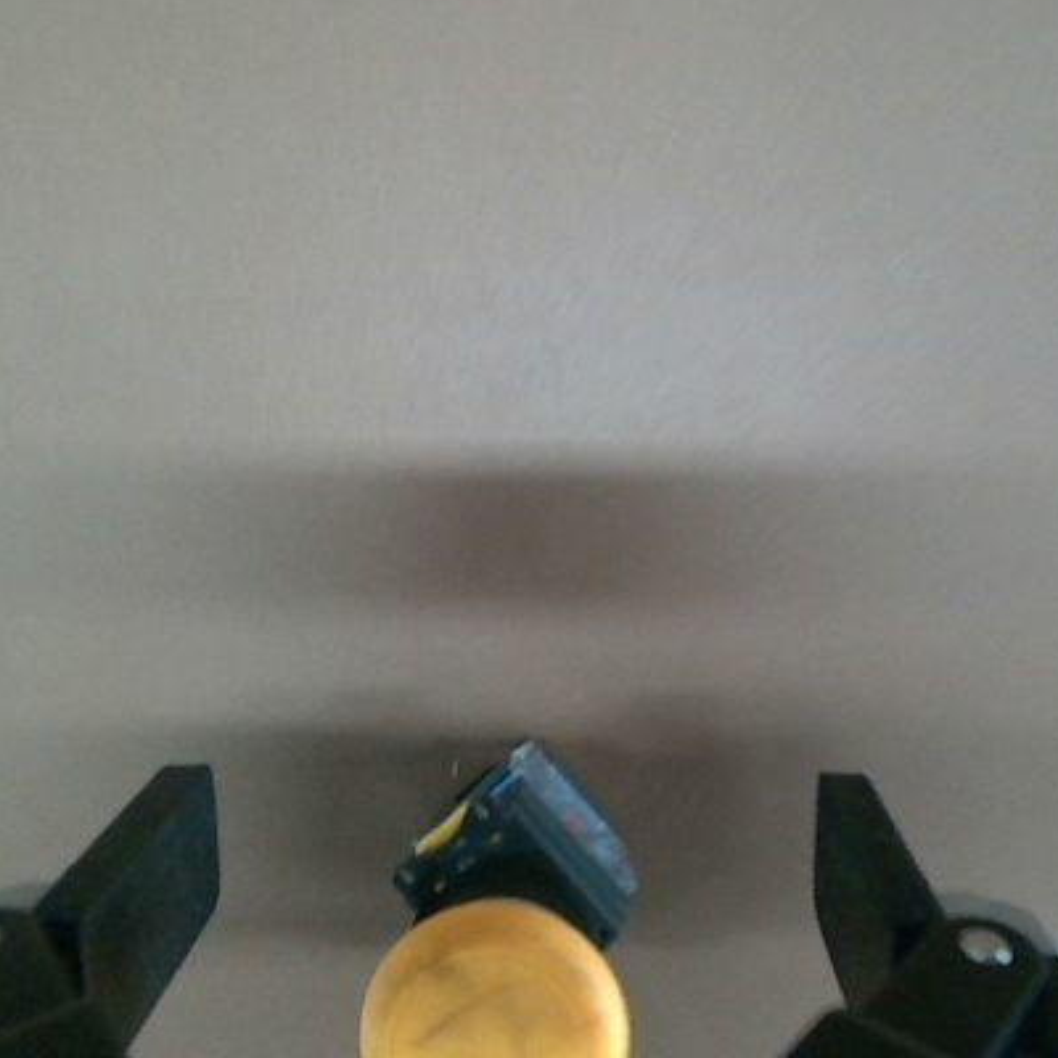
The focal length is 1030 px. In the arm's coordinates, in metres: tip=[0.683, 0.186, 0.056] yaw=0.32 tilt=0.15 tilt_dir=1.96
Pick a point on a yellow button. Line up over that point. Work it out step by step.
Yellow button: at (511, 974)
Going straight down, the gripper lands at: (544, 710)
Error right in the image ≈ 0.000 m
Error up in the image ≈ -0.016 m
Image right, in the arm's axes = (cos(yaw), sin(yaw)) = (cos(0.32), sin(0.32)) = (0.949, 0.315)
Image up, in the arm's axes = (-sin(yaw), cos(yaw)) = (-0.315, 0.949)
Move = error right * image right + error up * image up = 0.000 * (0.949, 0.315) + (-0.016) * (-0.315, 0.949) = (0.005, -0.015) m
New position = tip + move = (0.683, 0.186) + (0.005, -0.015) = (0.688, 0.171) m
Length of the move = sqrt(0.005^2 + (-0.015)^2) = 0.016 m
Lined up before moving (within 0.02 m)? 0.016 < 0.02, so yes
